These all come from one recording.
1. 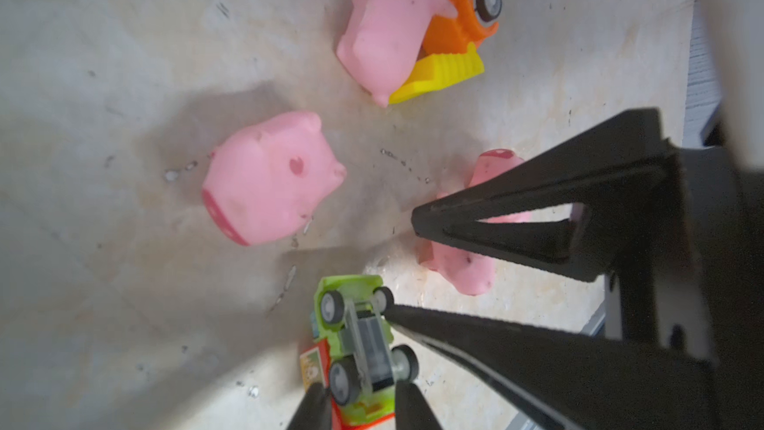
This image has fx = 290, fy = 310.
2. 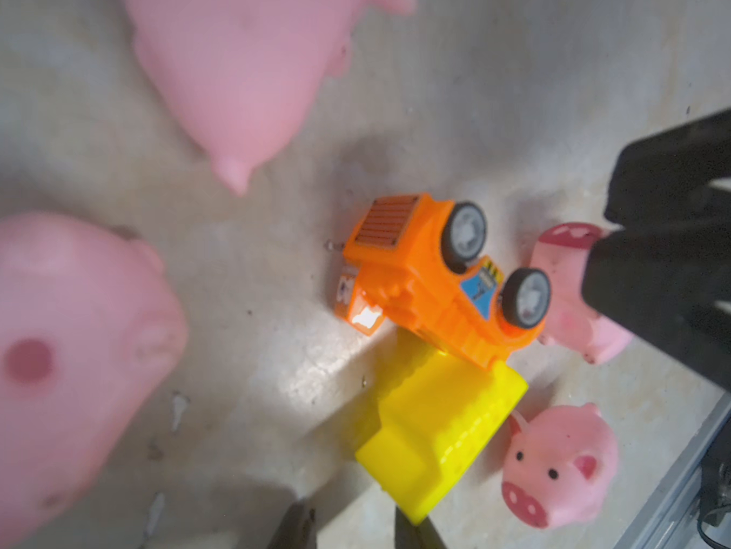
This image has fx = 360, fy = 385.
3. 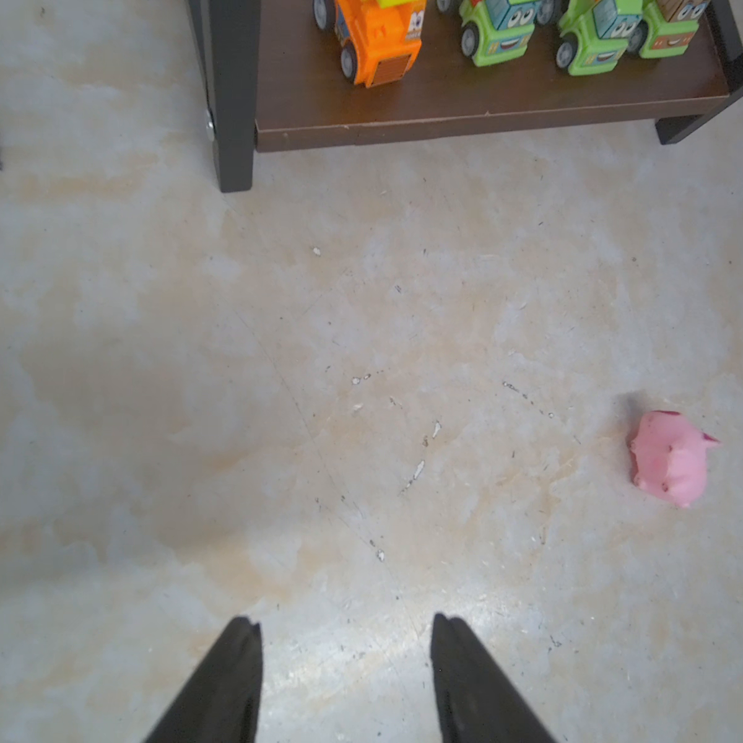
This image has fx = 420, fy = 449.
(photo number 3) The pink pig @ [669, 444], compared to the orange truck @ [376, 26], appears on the right side in the image.
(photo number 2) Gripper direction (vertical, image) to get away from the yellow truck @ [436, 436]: down.
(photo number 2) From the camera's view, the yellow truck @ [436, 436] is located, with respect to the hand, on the right.
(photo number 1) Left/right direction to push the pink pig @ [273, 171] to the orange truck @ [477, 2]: right.
